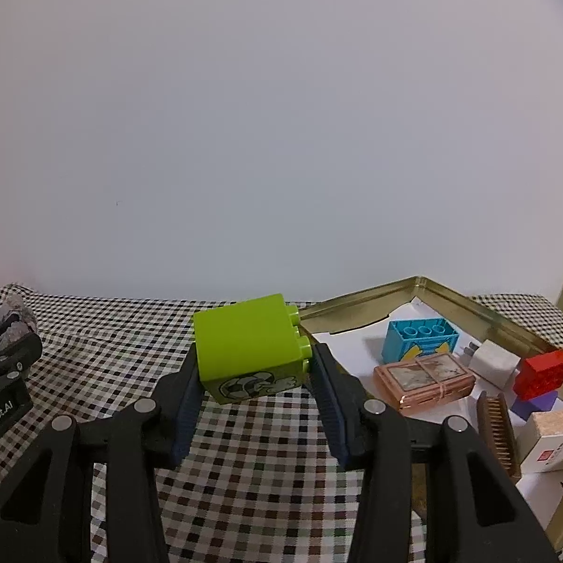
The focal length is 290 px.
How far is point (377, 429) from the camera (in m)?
0.066
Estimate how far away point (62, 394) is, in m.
0.209
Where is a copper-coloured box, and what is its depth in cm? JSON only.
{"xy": [423, 377], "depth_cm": 16.4}
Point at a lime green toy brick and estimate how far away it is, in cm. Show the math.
Location: (245, 337)
Opposite edges: (197, 362), (307, 337)
Span in pixels = sqrt((307 - 197)^2 + (362 - 337)^2) = 113 px
Physical span: about 4.2 cm
Distance = focal length * physical span / span in pixels = 290 * 4.2 / 113 = 10.8 cm
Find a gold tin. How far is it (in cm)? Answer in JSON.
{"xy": [356, 302], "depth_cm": 28.6}
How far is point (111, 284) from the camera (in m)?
0.403
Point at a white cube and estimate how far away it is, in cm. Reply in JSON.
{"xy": [494, 361], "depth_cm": 19.2}
